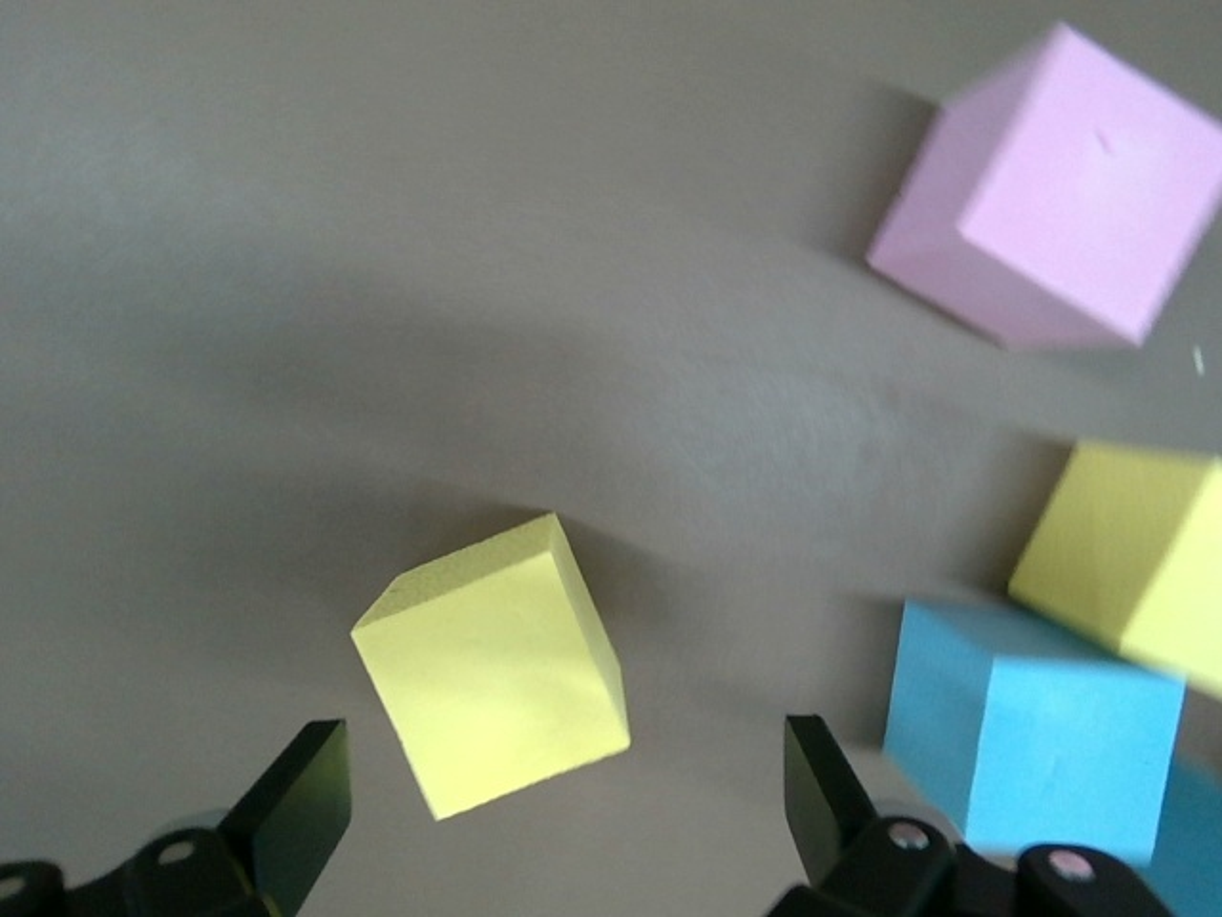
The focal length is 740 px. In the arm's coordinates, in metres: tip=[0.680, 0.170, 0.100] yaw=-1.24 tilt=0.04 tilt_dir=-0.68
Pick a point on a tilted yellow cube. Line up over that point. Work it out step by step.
Tilted yellow cube: at (493, 667)
Spot straight below the gripper: (570, 659)
Error right in the image ~ -0.022 m
Error up in the image ~ -0.002 m
Image right, in the arm's axes = (cos(yaw), sin(yaw)) = (cos(-1.24), sin(-1.24)) = (0.325, -0.946)
Image up, in the arm's axes = (-sin(yaw), cos(yaw)) = (0.946, 0.325)
Move = error right * image right + error up * image up = -0.022 * (0.325, -0.946) + (-0.002) * (0.946, 0.325) = (-0.009, 0.020) m
New position = tip + move = (0.680, 0.170) + (-0.009, 0.020) = (0.671, 0.190) m
Distance to move = sqrt((-0.009)**2 + 0.020**2) = 0.022 m
Lined up before moving (within 0.02 m)? 0.022 >= 0.02, so no
